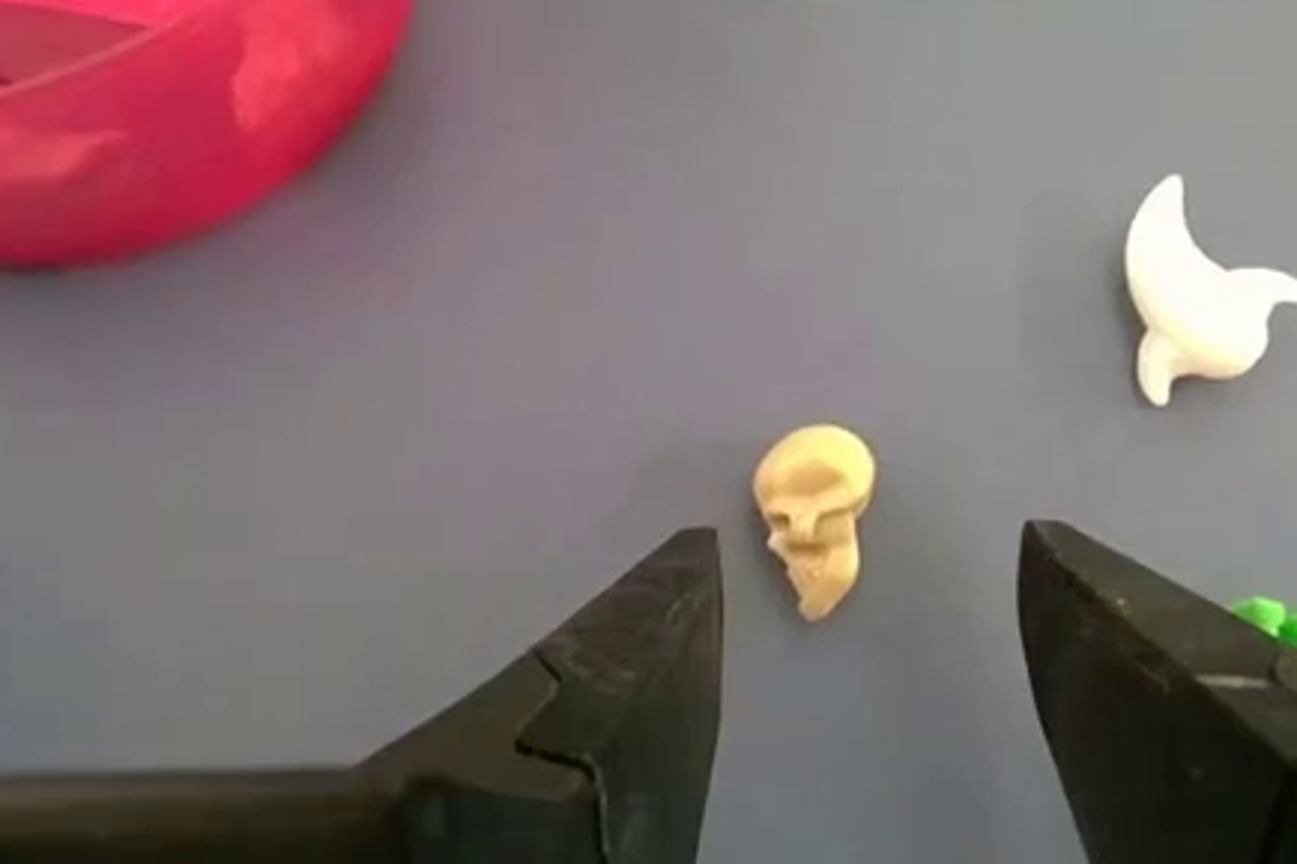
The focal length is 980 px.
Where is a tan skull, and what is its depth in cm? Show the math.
Location: (814, 518)
Endpoints: (814, 426), (814, 620)
Size in pixels = 620 − 426 = 194 px
Actual size ≈ 2.5 cm
Distance from the camera = focal length × actual size / size in pixels = 980 × 2.5 / 194 = 12.6 cm
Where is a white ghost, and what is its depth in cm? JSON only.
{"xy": [1196, 288], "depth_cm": 14.4}
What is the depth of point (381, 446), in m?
0.131
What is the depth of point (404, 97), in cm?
15.0
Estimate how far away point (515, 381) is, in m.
0.137
